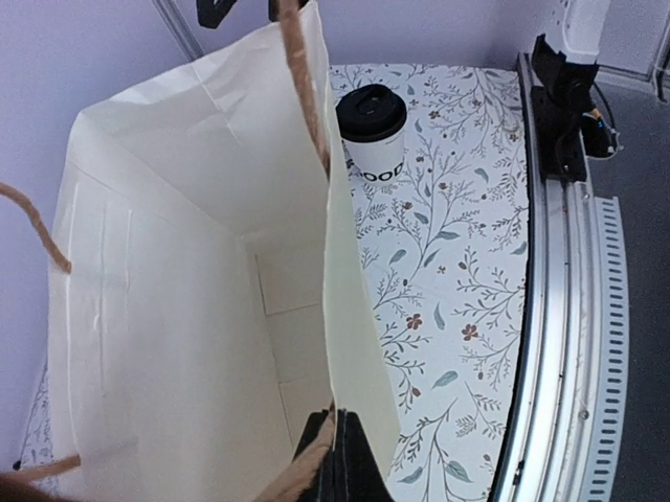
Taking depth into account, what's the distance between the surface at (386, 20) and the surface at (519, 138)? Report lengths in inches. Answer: 13.5 inches
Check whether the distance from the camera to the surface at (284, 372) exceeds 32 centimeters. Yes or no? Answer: No
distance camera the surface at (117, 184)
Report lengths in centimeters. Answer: 14.3 centimeters
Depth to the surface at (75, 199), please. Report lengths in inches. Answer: 4.7 inches
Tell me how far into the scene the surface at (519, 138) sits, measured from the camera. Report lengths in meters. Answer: 0.461 meters
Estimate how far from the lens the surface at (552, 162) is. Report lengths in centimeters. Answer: 41.7 centimeters
